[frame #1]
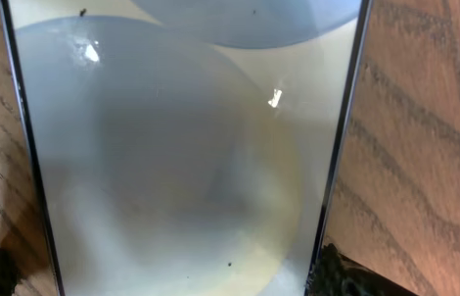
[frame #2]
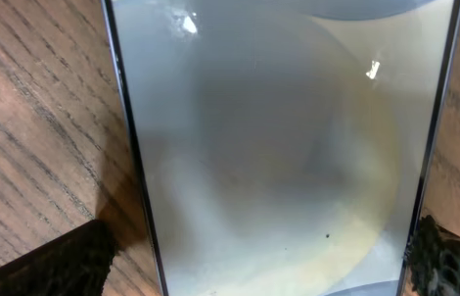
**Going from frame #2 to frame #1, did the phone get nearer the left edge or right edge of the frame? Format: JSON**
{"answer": "left edge"}

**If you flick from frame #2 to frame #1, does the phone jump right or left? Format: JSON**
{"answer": "left"}

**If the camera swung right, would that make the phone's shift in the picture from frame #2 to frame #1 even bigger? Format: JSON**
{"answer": "yes"}

